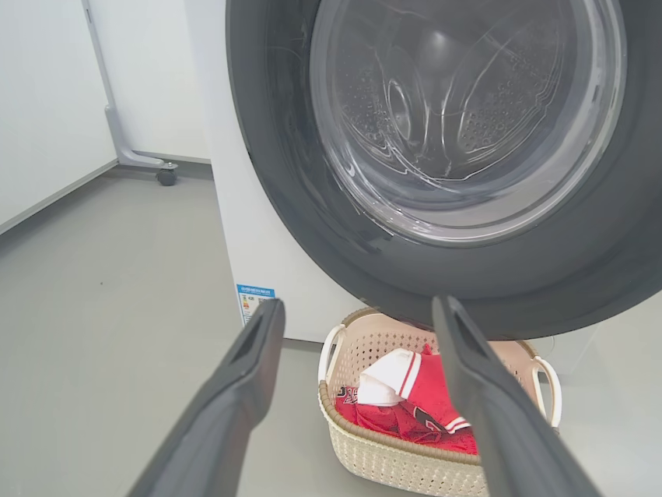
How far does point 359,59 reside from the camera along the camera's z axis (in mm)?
470

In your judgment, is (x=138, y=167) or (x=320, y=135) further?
(x=138, y=167)

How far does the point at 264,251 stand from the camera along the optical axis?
0.597 m

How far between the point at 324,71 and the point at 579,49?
27.9 centimetres

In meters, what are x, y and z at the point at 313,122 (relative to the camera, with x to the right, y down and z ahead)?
(-0.019, -0.155, 0.478)

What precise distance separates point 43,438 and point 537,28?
2.430 ft

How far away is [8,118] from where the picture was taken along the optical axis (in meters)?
0.874

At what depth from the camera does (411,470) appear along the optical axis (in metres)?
0.430

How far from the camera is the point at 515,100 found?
44.7 centimetres

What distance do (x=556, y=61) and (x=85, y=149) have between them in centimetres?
115.7

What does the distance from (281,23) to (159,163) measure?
0.881 m

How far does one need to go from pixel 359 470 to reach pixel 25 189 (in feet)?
3.240

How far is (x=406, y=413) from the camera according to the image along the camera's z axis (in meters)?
0.480

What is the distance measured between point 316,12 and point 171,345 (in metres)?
0.518

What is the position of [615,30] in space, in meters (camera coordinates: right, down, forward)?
(0.278, -0.214, 0.352)

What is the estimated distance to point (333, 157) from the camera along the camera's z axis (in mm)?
493

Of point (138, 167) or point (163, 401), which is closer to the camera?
point (163, 401)

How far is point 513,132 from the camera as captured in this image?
463 mm

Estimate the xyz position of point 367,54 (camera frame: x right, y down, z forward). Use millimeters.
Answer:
(46, -237, 469)

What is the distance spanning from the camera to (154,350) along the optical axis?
60.3 cm
